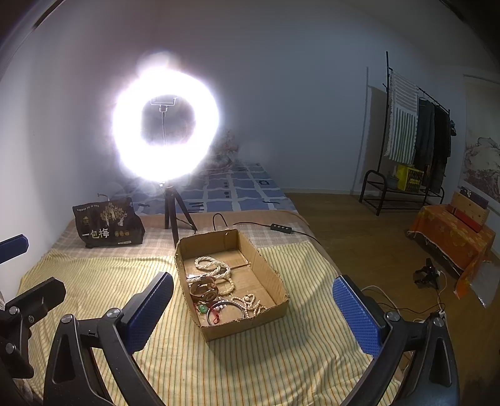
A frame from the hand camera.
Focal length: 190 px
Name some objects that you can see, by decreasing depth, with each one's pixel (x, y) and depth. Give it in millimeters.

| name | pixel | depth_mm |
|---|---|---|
| yellow plastic crate | [410, 179] | 1538 |
| black clothes rack | [381, 203] | 1525 |
| black snack bag | [115, 223] | 477 |
| ring light | [164, 163] | 464 |
| cardboard box | [251, 273] | 445 |
| white bead necklace | [215, 273] | 425 |
| brown bracelet | [205, 289] | 388 |
| white bead necklace | [247, 301] | 366 |
| striped towel | [310, 355] | 253 |

